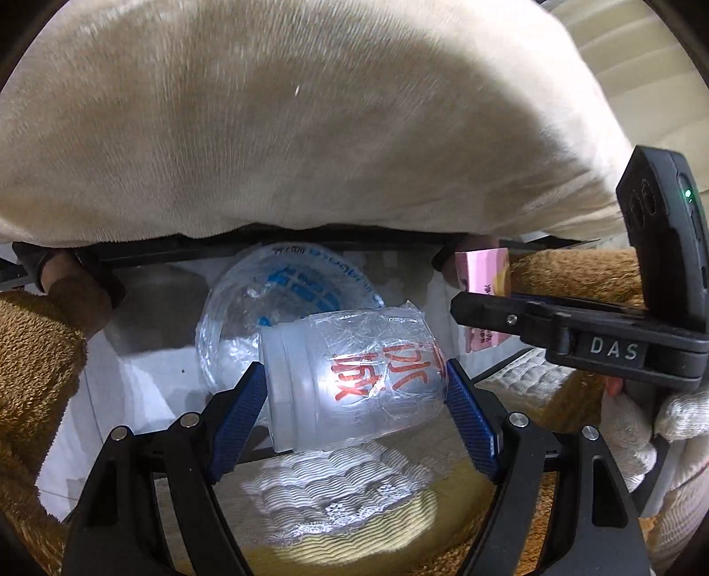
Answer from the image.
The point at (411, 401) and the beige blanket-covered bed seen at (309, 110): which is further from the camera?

The point at (411, 401).

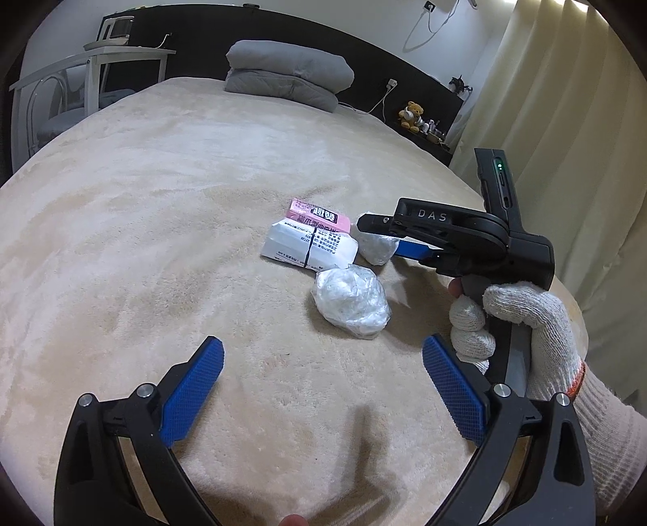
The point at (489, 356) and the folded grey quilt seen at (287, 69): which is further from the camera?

The folded grey quilt seen at (287, 69).

